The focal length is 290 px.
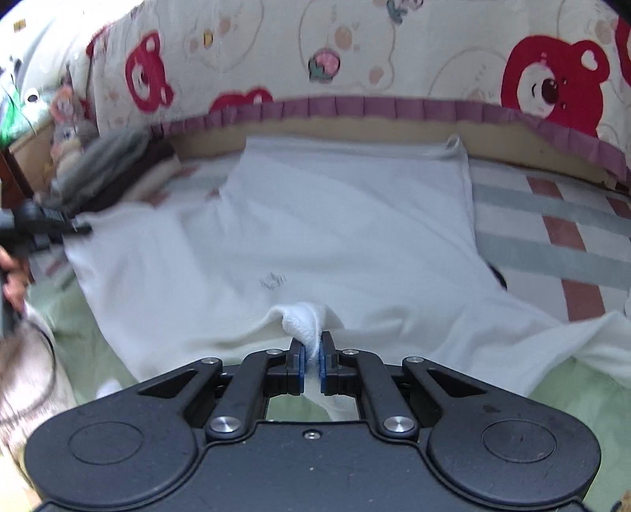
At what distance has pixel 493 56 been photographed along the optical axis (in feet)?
1.06

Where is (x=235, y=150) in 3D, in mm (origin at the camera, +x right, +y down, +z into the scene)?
(-203, -312, 689)

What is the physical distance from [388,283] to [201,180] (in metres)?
0.52

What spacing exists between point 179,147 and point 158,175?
0.15m

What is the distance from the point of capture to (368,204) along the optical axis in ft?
1.41

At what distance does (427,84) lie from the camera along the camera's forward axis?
41.6cm

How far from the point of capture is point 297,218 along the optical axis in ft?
1.44

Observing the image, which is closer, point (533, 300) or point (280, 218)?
point (533, 300)

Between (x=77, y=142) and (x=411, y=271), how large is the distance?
1.06 meters

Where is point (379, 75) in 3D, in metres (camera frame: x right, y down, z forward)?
(0.119, -0.360, 0.442)

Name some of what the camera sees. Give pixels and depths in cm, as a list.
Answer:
- bear-print cushion wall (394, 51): 39.6 cm

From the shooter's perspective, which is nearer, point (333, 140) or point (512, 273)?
point (512, 273)

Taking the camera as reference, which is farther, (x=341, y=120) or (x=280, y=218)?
(x=341, y=120)

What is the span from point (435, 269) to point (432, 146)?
0.32 meters

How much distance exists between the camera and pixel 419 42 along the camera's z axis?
1.195ft

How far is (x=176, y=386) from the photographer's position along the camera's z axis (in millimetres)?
75

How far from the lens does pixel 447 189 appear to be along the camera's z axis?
42.9cm

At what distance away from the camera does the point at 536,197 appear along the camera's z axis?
381 millimetres
